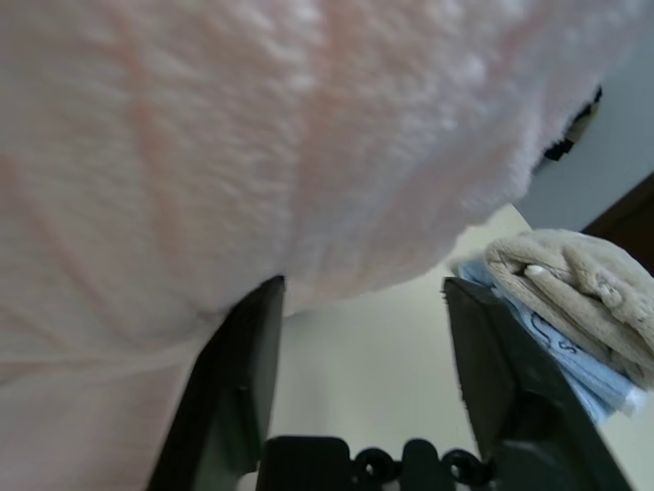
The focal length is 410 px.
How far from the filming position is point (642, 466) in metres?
0.324

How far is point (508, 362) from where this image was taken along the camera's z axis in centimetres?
7.9

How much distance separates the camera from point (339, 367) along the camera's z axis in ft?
0.787

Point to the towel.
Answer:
(255, 133)

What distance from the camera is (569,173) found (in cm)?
157.6

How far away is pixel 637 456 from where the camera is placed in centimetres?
33.0

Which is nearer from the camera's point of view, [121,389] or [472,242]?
[121,389]

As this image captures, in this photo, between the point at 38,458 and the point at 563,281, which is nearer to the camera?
the point at 38,458

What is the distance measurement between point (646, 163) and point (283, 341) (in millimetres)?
1642

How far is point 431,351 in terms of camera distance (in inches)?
11.60

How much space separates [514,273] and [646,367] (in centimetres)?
11.0

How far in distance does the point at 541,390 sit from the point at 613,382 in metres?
0.292

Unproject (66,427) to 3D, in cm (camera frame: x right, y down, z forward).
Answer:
(-9.9, 6.8, 15.1)

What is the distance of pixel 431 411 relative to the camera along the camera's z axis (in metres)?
0.252

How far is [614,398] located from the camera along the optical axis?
0.293m

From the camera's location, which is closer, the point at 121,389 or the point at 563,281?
the point at 121,389

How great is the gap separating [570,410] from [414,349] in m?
0.222

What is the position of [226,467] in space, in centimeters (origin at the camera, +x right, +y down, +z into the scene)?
(-1.7, 3.8, 6.9)
